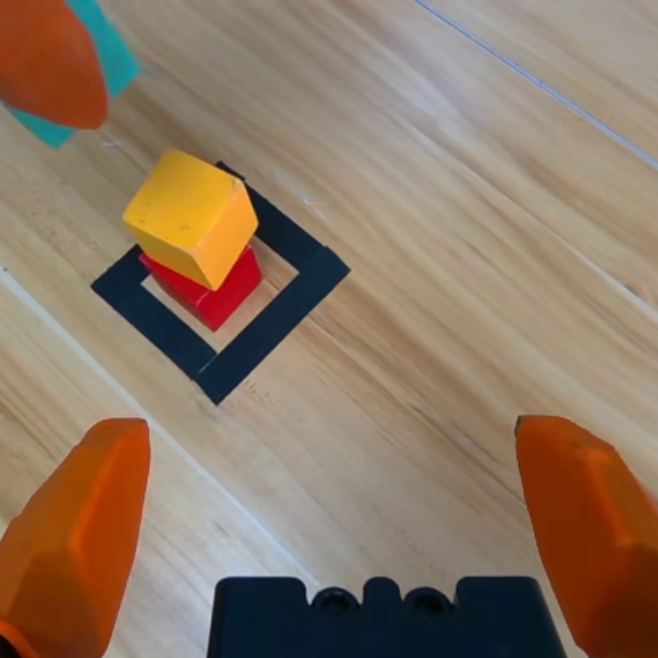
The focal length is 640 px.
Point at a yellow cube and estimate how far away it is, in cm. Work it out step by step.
Pixel: (190, 218)
Endpoints: (139, 191), (246, 244)
Size in the image = √((246 - 139)² + (244 - 191)²) = 119 px
Physical size ≈ 5.3 cm
Distance from the camera = focal length × physical size / size in the image = 640 × 5.3 / 119 = 28.5 cm
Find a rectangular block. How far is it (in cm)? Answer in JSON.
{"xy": [213, 307], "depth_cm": 32.5}
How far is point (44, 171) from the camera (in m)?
0.373
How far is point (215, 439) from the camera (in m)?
0.330
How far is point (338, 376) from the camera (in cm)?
33.1
